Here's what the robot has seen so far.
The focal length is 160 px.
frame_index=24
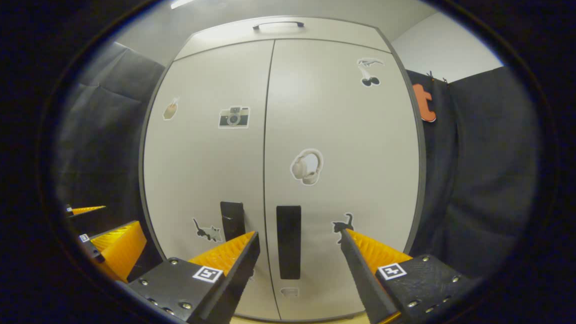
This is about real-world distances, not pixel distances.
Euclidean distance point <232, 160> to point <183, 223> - 15.5 centimeters
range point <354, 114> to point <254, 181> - 18.0 centimeters
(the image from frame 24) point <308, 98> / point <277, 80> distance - 6.2 centimeters
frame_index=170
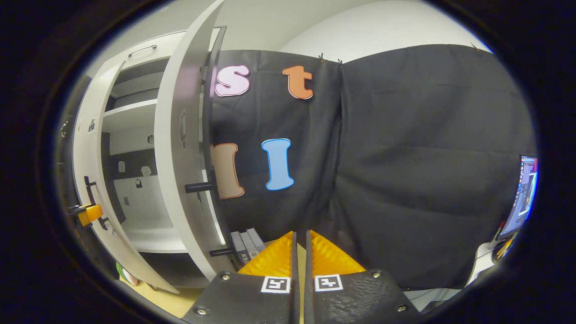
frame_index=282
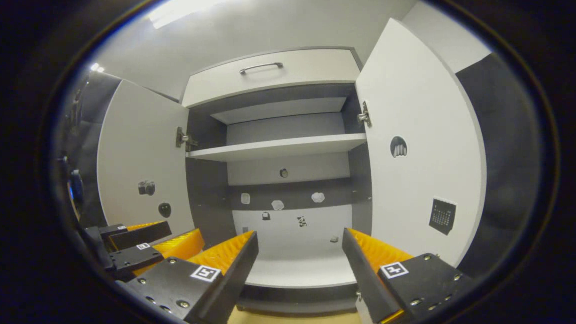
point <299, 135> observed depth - 55.1 centimeters
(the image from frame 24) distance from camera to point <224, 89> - 22.2 centimeters
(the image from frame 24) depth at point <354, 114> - 21.4 centimeters
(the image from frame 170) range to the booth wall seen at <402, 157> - 62.6 centimeters
